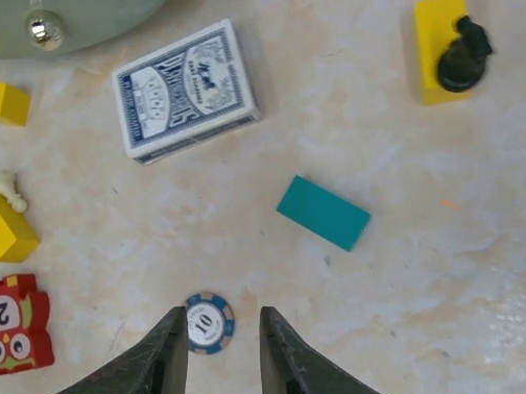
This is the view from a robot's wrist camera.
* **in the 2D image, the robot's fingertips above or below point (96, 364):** above
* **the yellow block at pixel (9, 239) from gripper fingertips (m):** 0.233
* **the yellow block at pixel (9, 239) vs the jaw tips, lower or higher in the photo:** higher
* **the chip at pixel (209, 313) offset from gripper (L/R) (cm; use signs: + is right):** -1.3
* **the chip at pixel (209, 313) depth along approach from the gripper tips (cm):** 7.8
